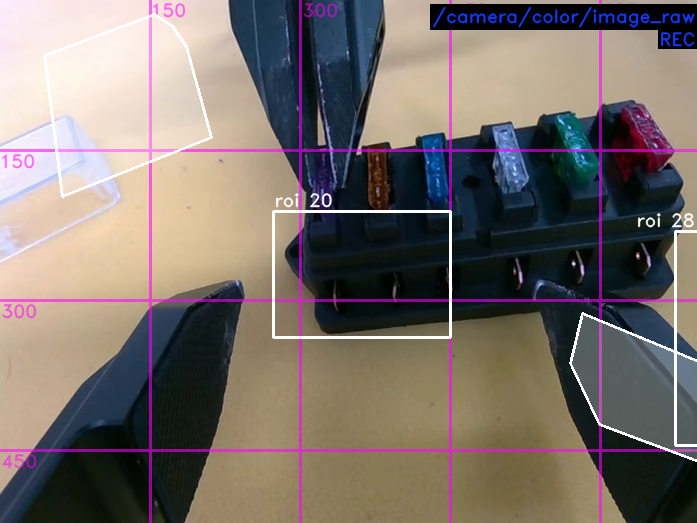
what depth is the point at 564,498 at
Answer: Roughly 8.6 cm.
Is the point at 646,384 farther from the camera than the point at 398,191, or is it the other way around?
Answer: The point at 398,191.
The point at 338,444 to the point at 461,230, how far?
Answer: Roughly 5.9 cm.
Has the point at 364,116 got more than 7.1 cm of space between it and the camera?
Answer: Yes.
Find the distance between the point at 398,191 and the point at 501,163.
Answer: Roughly 2.5 cm.
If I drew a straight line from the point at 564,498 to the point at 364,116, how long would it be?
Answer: Roughly 9.0 cm.
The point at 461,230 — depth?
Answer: Roughly 10.0 cm.
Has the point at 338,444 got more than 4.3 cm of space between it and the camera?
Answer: Yes.
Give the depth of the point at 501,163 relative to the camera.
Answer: Roughly 10.0 cm.
